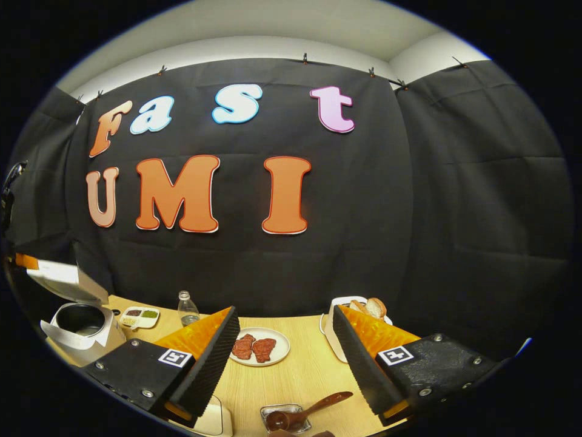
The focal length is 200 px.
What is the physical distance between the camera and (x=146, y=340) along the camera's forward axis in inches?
14.50

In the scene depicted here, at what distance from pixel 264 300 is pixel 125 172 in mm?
818

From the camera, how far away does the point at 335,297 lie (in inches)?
28.61

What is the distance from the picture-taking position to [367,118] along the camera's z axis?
699 mm

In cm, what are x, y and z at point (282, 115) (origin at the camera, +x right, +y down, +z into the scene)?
(-2.9, -44.2, 63.9)

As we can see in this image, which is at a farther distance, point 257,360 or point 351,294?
point 351,294

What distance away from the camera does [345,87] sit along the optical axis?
0.676 metres

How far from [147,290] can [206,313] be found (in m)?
0.293

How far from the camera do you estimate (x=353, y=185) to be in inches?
27.49

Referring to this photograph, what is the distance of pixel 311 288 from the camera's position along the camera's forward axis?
70.4 cm

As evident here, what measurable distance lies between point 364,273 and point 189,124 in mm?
969

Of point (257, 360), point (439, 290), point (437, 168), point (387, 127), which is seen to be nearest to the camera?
point (257, 360)

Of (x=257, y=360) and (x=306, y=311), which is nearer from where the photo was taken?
(x=257, y=360)

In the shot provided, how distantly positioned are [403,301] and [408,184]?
1.936ft

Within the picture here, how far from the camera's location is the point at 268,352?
416 mm

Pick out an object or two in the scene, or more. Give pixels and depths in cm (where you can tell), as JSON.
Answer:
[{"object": "white rounded container", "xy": [216, 420]}, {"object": "small clear dish", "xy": [267, 411]}, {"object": "divided condiment dish", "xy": [139, 316], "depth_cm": 47.4}, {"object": "clear bottle", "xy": [188, 309]}, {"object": "wooden spoon", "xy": [313, 408]}, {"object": "table", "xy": [307, 370]}]

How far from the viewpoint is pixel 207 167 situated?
609 mm

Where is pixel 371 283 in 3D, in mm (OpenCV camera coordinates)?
(352, 313, 742)
